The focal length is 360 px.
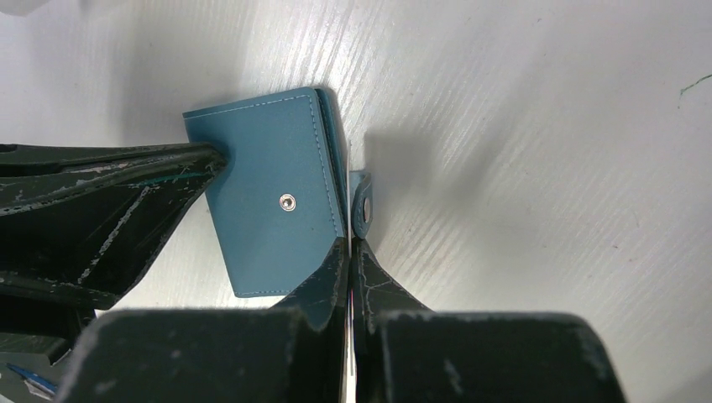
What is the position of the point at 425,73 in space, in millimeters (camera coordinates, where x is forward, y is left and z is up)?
(155, -31, 56)

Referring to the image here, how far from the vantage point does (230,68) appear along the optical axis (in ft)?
0.582

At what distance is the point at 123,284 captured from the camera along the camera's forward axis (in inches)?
6.62

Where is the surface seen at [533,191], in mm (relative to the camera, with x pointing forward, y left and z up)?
(161, -80, 5)

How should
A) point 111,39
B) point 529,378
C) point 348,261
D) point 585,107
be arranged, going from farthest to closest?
point 111,39, point 585,107, point 348,261, point 529,378

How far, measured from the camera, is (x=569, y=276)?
0.170 meters

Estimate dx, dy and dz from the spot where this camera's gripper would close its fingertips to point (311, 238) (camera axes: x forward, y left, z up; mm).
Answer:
(38, 20, -2)

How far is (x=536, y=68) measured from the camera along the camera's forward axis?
0.144 m

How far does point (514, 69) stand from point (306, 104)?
9.0 cm

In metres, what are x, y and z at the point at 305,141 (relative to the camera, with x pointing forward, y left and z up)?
(0.172, 0.023, 0.029)

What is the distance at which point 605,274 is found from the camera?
16.6 cm

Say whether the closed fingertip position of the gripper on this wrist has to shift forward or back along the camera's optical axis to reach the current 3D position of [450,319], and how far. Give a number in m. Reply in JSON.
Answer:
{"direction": "back", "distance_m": 0.116}

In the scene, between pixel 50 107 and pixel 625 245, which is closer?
pixel 625 245

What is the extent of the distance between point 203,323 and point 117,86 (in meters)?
0.215

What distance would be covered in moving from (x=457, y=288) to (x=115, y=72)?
0.216m

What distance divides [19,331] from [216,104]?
0.125 meters

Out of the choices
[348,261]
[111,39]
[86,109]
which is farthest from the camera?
[86,109]

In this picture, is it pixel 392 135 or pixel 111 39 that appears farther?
pixel 111 39

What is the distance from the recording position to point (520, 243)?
0.562 feet

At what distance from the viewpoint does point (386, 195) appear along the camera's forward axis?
18.0 centimetres

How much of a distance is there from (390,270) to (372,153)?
64 mm

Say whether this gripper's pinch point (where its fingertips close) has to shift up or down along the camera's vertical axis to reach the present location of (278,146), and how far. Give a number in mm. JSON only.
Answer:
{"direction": "up", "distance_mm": 44}

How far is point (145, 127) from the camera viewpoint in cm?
20.3

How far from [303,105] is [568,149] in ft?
0.383

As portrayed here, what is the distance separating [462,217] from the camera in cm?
17.4

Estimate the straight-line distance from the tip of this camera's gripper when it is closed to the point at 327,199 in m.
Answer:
0.036

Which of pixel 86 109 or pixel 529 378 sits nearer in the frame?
pixel 529 378
